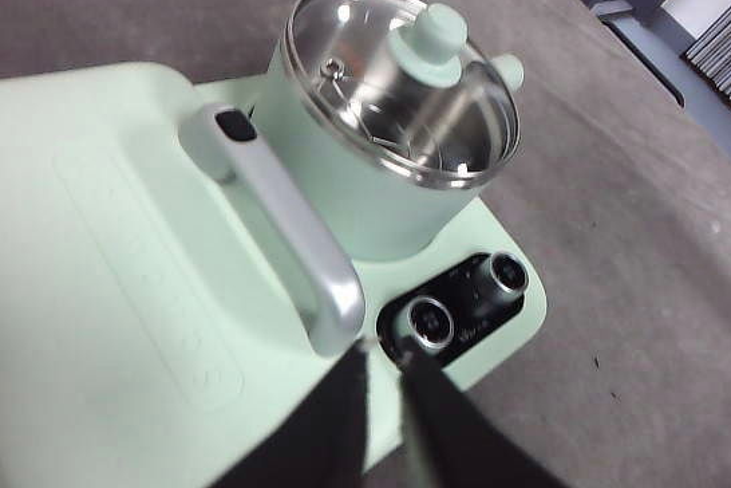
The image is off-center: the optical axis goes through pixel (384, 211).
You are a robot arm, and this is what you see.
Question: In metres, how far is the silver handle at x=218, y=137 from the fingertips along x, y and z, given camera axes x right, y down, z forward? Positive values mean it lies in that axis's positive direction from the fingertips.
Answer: (-0.083, -0.066, 0.179)

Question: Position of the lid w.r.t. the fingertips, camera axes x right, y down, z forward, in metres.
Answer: (0.003, -0.109, 0.225)

